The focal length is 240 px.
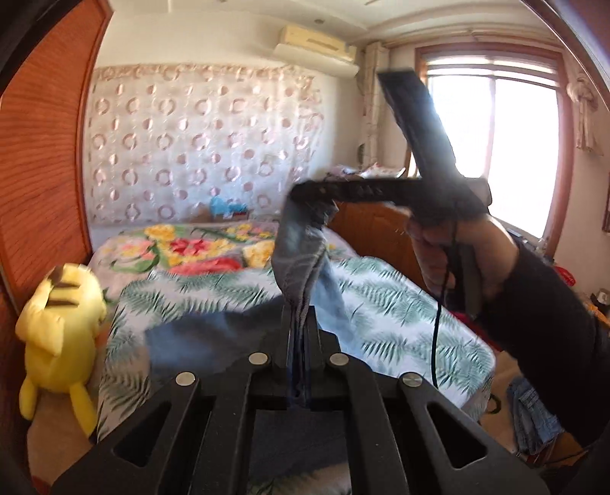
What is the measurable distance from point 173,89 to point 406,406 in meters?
2.130

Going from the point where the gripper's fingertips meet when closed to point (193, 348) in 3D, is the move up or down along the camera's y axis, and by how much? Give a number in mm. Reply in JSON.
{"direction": "down", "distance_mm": 81}

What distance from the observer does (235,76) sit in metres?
1.486

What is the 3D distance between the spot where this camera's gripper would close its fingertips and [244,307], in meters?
0.292

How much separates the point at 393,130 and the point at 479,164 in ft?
2.857

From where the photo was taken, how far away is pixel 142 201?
5.290 feet

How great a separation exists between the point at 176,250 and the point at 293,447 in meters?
1.068

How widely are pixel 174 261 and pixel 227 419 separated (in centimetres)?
105.2

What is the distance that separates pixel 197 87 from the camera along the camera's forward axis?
1403 millimetres

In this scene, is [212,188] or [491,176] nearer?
[491,176]

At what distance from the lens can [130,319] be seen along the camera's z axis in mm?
310

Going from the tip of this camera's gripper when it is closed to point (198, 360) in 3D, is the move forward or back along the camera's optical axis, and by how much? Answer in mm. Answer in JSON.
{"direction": "forward", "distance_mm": 117}

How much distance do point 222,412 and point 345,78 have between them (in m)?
2.601

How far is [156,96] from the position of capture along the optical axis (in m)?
1.277

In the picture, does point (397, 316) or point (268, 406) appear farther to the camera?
point (397, 316)

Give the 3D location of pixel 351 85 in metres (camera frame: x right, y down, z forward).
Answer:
(0.541, -1.767, 1.920)

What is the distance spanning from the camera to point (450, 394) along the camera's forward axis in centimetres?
26.0

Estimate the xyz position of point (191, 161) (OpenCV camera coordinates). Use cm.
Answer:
(-88.5, -78.3, 168.1)

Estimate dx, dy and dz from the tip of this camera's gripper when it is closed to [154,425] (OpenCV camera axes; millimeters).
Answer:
(-44, 17, -83)

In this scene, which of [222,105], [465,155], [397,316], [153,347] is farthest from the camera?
[222,105]

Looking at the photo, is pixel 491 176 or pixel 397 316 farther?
pixel 491 176

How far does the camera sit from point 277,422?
20.4cm

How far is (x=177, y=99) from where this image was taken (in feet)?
4.522

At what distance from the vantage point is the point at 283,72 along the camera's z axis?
1.626 meters

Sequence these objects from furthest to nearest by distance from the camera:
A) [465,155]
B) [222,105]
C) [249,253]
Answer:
[222,105] > [465,155] > [249,253]

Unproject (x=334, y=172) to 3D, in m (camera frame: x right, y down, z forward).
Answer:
(0.343, -0.820, 2.178)

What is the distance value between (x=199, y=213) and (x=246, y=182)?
49.4cm
